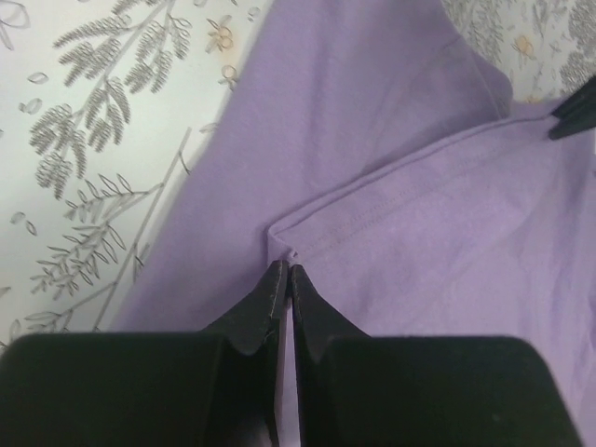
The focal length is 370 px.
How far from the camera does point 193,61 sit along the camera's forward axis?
15.1cm

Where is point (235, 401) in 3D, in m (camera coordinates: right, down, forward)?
(-0.007, 0.021, 0.043)

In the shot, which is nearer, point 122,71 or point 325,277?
point 122,71

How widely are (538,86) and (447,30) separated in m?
0.103

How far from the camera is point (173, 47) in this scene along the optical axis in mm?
148

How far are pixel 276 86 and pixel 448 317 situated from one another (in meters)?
0.163

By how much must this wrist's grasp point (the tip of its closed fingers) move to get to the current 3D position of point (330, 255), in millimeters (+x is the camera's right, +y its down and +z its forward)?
(21, -4, 28)

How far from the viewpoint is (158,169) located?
0.148 m

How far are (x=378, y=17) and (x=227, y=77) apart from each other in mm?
82

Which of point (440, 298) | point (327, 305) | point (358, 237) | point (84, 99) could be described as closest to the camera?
point (327, 305)

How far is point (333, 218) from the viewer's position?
0.176 metres

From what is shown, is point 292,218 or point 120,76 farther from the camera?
point 292,218

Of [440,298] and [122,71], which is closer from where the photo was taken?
[122,71]

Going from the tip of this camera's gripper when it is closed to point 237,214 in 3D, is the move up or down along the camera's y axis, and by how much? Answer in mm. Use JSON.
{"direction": "up", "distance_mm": 23}

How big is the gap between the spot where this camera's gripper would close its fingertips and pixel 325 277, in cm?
3.5

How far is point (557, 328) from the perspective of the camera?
0.261m

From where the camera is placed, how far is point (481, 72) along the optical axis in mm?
207

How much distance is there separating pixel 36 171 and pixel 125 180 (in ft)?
0.097

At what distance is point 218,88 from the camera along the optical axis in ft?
0.512

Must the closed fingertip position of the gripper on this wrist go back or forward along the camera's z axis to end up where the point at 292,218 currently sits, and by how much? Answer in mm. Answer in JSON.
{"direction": "forward", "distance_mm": 22}

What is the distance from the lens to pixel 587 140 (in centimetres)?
24.7

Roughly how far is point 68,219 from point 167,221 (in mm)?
35

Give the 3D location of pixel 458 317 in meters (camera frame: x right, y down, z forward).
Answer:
(0.102, 0.055, 0.220)

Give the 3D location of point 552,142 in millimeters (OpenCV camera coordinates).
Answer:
(153, -49, 211)

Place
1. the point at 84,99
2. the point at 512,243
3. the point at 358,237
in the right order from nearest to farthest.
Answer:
1. the point at 84,99
2. the point at 358,237
3. the point at 512,243

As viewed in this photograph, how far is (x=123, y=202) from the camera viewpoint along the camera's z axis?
0.468 feet

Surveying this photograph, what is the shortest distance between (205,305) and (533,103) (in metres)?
0.241
